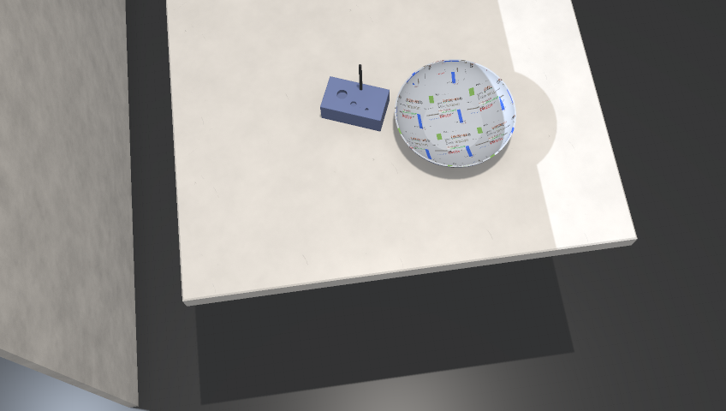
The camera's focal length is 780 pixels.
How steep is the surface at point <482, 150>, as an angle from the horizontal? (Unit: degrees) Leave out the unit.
37
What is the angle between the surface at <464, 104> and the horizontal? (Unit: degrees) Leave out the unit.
2
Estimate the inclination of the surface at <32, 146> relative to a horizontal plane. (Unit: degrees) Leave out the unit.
90
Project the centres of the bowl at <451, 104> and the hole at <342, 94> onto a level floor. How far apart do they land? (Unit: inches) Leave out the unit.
6.0
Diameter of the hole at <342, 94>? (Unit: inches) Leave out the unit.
0.6
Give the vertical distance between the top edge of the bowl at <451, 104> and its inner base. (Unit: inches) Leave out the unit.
1.4
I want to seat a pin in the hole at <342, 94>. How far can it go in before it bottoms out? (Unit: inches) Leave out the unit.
0.3
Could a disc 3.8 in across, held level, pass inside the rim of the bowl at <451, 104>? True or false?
true
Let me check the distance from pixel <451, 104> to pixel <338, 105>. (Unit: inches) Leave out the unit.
6.1
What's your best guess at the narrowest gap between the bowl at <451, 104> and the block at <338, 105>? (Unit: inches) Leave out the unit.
0.6
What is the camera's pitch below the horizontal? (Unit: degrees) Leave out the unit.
69
